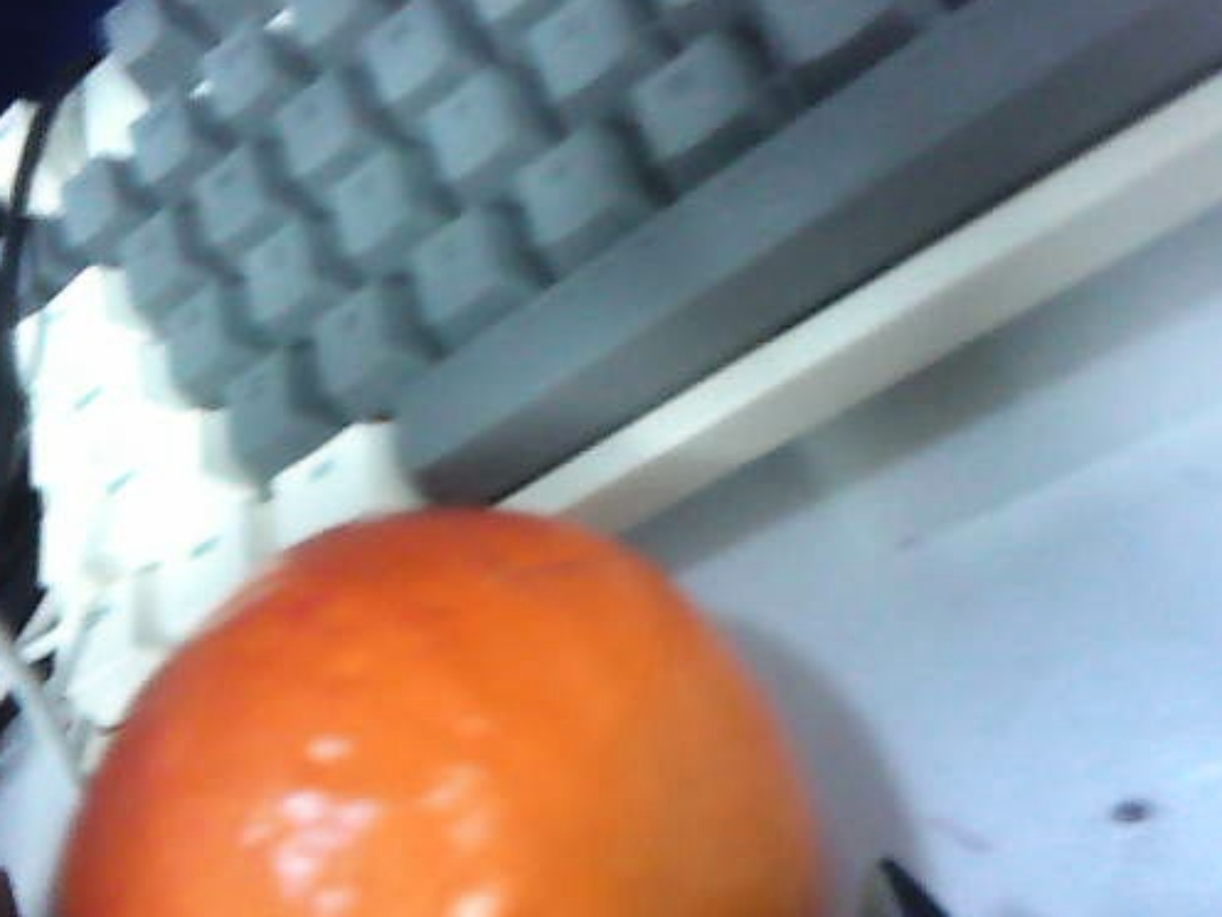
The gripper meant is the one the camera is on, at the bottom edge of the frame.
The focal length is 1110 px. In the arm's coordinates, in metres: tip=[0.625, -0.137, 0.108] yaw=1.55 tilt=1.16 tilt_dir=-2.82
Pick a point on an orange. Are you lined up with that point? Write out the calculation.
Orange: pixel (449, 770)
Going straight down, the gripper lands at: (431, 875)
Error right in the image ≈ 0.011 m
Error up in the image ≈ 0.005 m
Image right, in the arm's axes = (cos(yaw), sin(yaw)) = (cos(1.55), sin(1.55)) = (0.021, 1.000)
Image up, in the arm's axes = (-sin(yaw), cos(yaw)) = (-1.000, 0.021)
Move = error right · image right + error up · image up = 0.011 · (0.021, 1.000) + 0.005 · (-1.000, 0.021) = (-0.005, 0.011) m
Goal = tip + move = (0.625, -0.137) + (-0.005, 0.011) = (0.620, -0.126) m
Distance to move = √((-0.005)² + 0.011²) = 0.012 m
Lined up (within 0.02 m)? 0.012 < 0.02, so yes
